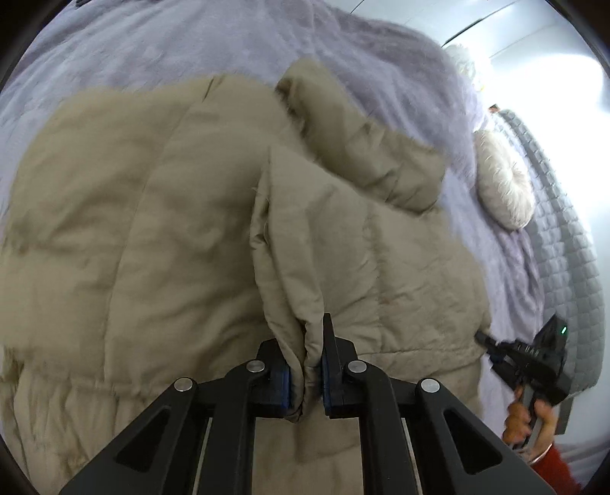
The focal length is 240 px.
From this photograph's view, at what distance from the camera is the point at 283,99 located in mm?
159

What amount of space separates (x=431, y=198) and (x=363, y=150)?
4.26 inches

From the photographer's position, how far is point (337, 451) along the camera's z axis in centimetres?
11.2

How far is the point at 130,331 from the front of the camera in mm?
72

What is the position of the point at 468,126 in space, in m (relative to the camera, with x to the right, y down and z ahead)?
(0.431, -0.360, 0.445)

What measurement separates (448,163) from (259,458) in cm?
60.1

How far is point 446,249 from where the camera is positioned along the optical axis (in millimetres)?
228

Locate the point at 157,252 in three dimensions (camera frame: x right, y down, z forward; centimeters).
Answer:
(-6.4, -0.4, 8.7)

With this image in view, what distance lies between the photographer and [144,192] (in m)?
0.086

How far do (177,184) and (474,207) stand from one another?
0.644m

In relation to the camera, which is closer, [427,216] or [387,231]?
[387,231]

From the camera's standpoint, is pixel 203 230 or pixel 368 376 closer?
pixel 368 376

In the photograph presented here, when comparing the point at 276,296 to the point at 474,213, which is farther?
the point at 474,213

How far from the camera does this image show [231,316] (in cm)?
10.1

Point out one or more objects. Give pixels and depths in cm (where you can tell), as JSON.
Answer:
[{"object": "puffy beige quilted jacket", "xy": [153, 229], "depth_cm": 8.6}, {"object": "fuzzy lavender blanket", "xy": [191, 46]}]

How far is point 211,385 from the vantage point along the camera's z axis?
0.228 ft

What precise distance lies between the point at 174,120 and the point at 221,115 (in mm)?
31

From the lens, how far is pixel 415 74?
0.379 metres
